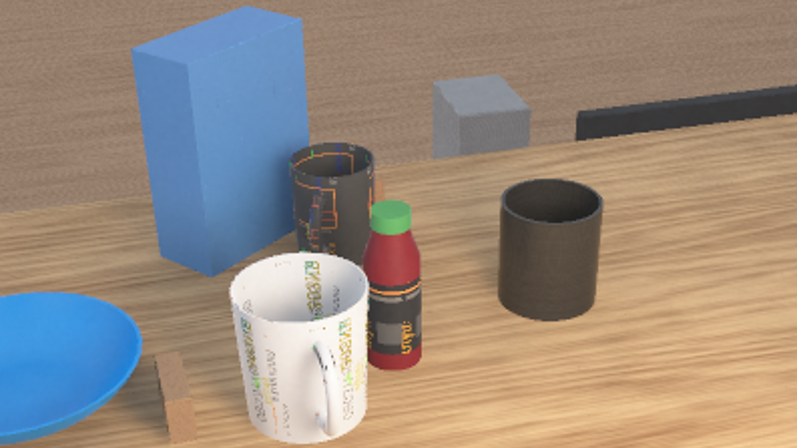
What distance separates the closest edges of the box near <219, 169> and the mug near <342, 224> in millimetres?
~21 mm
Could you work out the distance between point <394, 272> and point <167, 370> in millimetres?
~179 mm
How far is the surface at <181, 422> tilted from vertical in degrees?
~0 degrees
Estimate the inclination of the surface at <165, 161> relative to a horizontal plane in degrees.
~90 degrees
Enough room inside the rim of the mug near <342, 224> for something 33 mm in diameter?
yes
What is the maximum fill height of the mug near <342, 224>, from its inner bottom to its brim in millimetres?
~87 mm
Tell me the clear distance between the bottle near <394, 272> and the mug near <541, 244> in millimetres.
~93 mm
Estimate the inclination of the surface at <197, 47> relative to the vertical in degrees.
~89 degrees
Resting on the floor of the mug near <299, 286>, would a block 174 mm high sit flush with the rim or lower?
no
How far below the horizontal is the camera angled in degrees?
~28 degrees
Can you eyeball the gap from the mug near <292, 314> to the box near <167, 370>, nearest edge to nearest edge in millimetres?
~39 mm
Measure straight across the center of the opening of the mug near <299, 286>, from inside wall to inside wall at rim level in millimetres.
~94 mm
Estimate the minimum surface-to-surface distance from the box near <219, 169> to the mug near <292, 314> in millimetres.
~165 mm
